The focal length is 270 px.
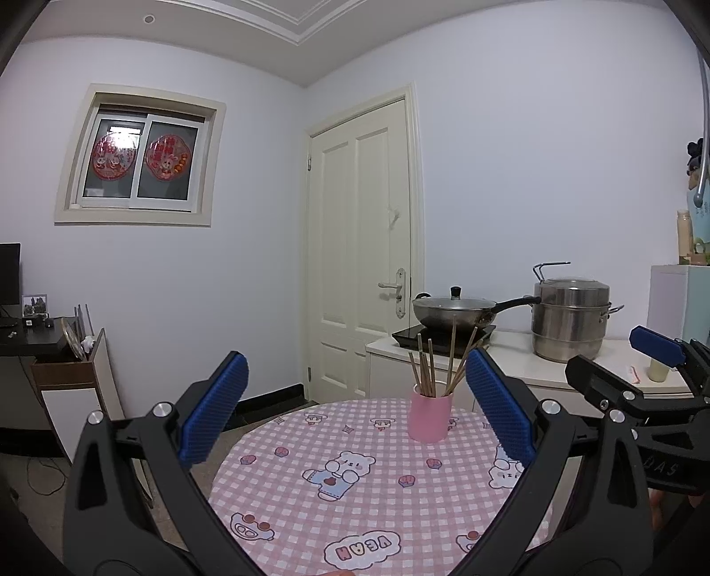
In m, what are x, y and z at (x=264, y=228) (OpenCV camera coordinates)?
(-0.627, -0.304, 1.773)

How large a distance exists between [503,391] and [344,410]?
1.951 ft

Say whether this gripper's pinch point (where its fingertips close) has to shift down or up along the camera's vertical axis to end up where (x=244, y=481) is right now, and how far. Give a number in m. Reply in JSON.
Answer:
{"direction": "down", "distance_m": 0.299}

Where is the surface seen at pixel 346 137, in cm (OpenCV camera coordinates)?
(-7.2, -89.3, 165.3)

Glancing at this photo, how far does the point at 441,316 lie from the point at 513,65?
4.143 ft

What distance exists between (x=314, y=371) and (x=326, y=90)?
7.056 feet

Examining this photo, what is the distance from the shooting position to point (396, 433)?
0.489m

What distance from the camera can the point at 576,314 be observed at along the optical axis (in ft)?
1.891

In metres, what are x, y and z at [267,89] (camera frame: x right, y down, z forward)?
(-0.690, -1.415, 1.681)

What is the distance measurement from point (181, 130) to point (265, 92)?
0.714 meters

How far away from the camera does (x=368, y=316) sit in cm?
155.2

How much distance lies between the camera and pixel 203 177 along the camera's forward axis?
4.747 feet

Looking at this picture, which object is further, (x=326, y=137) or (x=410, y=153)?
(x=326, y=137)

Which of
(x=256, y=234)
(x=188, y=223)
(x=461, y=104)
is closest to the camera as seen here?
(x=461, y=104)

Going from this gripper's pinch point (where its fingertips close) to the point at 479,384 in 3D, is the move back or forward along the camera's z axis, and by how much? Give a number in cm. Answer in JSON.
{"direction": "back", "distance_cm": 3.3}

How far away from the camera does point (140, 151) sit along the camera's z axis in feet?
3.817

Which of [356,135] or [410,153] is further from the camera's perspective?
[356,135]

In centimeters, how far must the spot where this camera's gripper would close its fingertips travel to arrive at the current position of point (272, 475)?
39.3

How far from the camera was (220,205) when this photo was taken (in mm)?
1532

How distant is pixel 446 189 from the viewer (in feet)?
3.981

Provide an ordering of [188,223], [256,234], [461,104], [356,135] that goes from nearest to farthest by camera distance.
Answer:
[461,104]
[188,223]
[356,135]
[256,234]

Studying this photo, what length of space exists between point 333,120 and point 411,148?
73.4cm

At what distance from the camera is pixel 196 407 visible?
72mm

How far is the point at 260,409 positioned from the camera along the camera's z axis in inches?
67.03

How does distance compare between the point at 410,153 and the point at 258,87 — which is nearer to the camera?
the point at 410,153

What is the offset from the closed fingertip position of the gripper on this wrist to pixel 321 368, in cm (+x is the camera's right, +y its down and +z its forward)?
(-25.3, 63.9, 172.2)

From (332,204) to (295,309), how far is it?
80.1 centimetres
